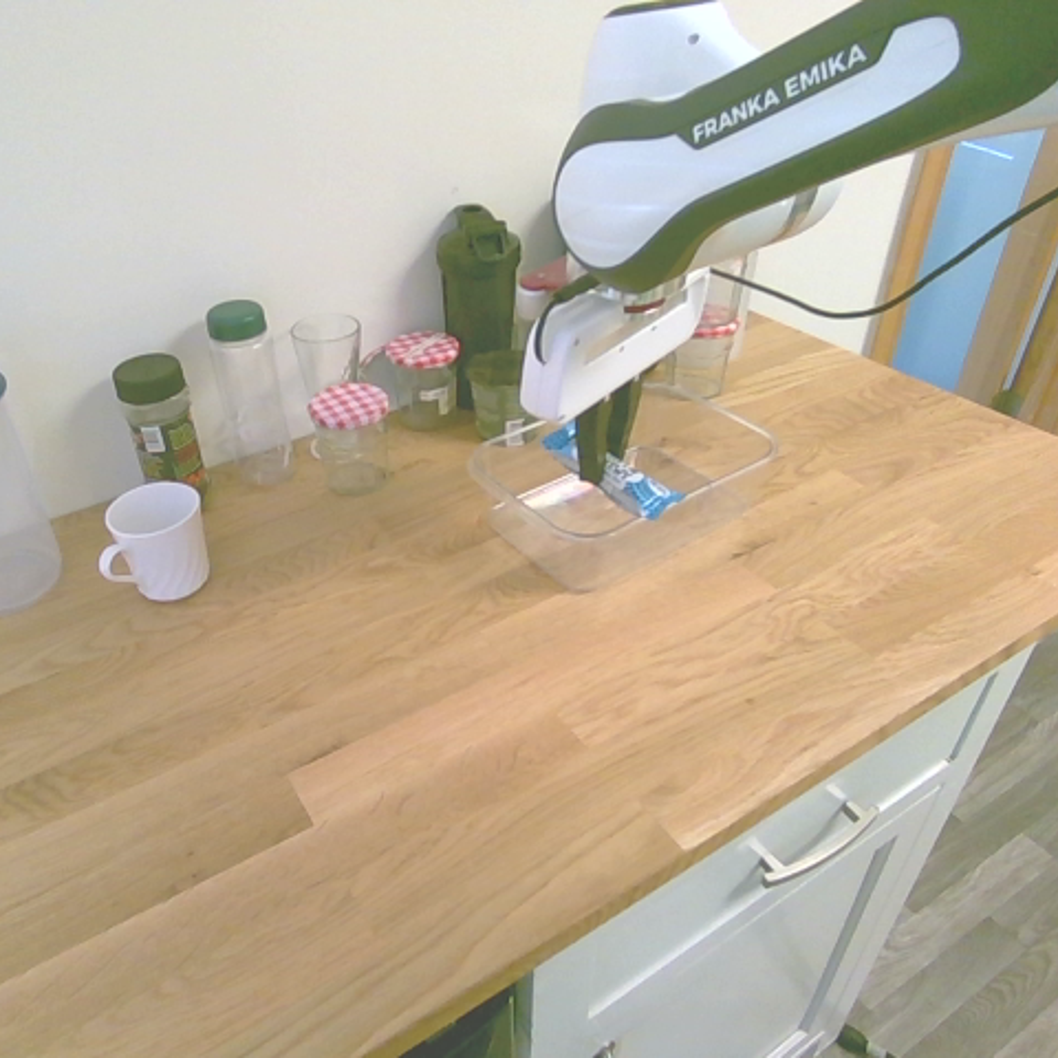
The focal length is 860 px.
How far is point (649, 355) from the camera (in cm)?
67.2
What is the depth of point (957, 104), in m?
0.33
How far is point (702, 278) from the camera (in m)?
0.67
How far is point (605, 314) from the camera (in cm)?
59.8
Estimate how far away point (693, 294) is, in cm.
68.2
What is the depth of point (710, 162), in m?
0.40
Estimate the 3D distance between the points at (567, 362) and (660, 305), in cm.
9.2
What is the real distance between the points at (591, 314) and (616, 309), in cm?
2.7
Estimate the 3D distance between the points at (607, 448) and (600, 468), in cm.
1.8
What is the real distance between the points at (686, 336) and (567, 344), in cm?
17.6
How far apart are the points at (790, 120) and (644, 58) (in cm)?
17.2
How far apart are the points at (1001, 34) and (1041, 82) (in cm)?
2.4
